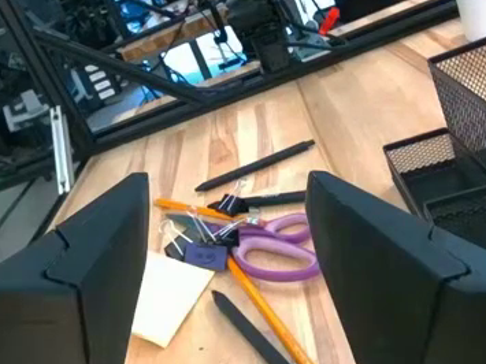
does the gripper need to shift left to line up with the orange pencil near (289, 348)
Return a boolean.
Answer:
false
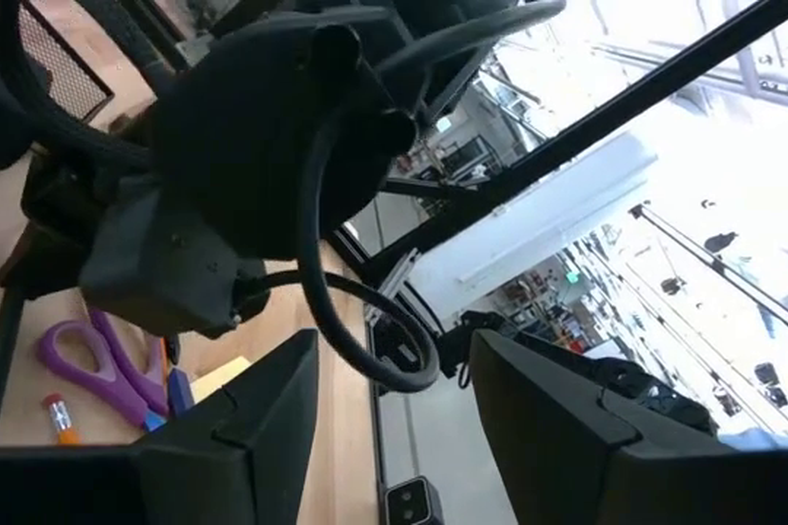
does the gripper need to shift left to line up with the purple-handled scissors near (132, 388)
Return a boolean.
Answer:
true
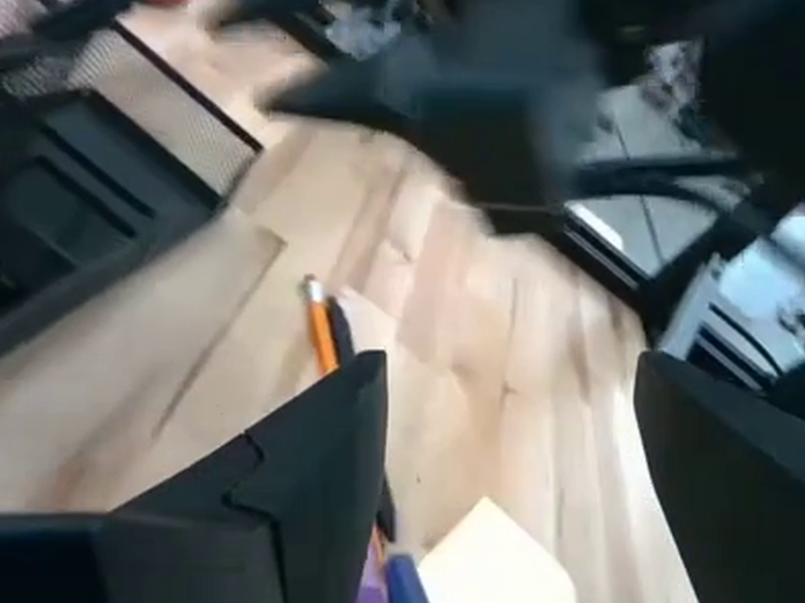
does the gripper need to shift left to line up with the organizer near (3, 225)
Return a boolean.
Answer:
true
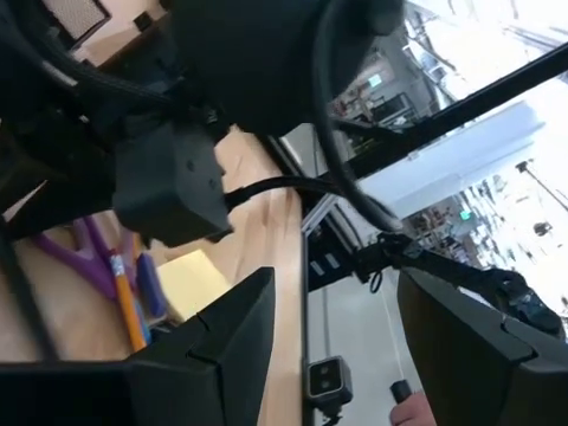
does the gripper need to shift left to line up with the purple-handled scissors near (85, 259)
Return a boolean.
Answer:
true
